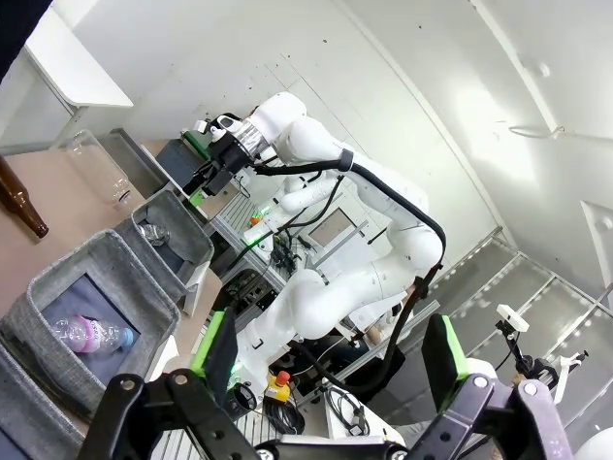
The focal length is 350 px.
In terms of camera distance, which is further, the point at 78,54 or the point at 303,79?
the point at 303,79

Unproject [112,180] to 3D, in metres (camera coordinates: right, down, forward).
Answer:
(-0.557, -0.142, 0.898)

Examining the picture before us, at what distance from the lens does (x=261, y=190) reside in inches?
103.25

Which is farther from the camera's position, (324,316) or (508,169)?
(508,169)

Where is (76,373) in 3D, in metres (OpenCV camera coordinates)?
(-0.286, 0.176, 0.345)

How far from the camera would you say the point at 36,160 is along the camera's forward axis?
0.636 metres

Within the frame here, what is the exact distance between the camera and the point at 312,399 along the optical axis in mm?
1173

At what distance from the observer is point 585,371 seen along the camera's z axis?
173.2 centimetres

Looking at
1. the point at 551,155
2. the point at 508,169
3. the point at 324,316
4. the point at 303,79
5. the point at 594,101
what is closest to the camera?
the point at 324,316

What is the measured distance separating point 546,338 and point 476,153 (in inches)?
72.30

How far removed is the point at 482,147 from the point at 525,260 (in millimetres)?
1246

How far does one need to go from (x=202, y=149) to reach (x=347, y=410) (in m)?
1.508

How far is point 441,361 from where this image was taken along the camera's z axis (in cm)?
12.5

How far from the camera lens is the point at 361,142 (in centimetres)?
329.4

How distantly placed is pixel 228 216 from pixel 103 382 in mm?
1554

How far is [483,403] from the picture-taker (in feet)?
0.295

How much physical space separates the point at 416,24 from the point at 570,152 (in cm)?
157.5

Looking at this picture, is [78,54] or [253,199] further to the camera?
[253,199]

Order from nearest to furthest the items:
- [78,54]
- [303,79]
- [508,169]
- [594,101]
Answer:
[78,54] → [594,101] → [508,169] → [303,79]

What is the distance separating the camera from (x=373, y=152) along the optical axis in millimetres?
3332

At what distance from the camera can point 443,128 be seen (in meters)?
3.292

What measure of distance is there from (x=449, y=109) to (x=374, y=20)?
1108 millimetres

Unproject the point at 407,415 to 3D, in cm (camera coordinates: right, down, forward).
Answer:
(86.2, 157.3, 261.7)
